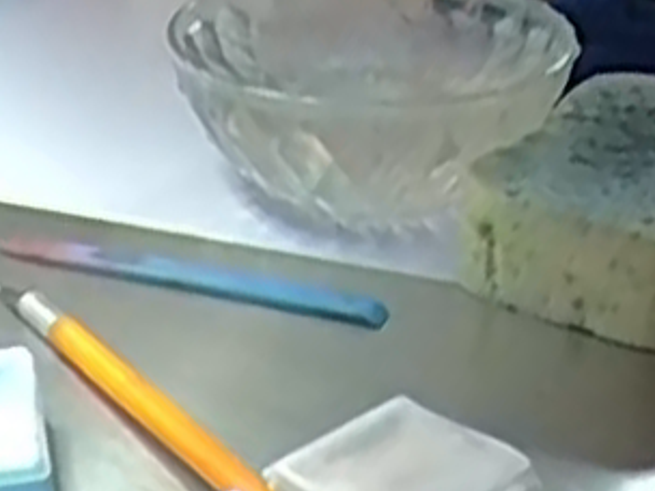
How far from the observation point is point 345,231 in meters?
0.434

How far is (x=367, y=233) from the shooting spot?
0.432 metres

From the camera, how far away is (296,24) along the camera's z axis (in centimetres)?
48.0

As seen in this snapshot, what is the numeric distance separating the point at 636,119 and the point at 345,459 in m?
0.186

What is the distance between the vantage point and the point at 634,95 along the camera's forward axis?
0.447 metres

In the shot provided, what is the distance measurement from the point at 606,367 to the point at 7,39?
1.069 feet

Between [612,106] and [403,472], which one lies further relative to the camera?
[612,106]

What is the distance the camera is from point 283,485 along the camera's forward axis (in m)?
0.290

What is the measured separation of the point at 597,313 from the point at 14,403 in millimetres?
154

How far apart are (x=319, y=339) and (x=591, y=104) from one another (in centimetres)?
12.7

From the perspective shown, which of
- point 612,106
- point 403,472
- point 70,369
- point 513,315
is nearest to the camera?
point 403,472

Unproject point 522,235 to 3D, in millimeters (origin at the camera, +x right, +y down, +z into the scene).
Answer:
(51, -3, 377)

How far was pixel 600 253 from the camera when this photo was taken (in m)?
0.366

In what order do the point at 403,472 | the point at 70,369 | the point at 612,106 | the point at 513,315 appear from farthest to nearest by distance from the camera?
the point at 612,106, the point at 513,315, the point at 70,369, the point at 403,472

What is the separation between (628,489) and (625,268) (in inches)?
3.00

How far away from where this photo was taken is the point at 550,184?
38.6 centimetres

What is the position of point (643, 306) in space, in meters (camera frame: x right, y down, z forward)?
(0.081, 0.016, 0.366)

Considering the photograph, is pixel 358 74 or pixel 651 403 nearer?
pixel 651 403

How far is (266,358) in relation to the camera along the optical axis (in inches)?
14.49

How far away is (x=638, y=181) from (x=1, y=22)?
1.069ft

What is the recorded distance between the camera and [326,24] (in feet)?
1.590

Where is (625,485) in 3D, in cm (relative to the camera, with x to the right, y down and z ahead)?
(8.5, 6.8, 40.4)

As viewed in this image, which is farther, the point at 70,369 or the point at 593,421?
the point at 593,421
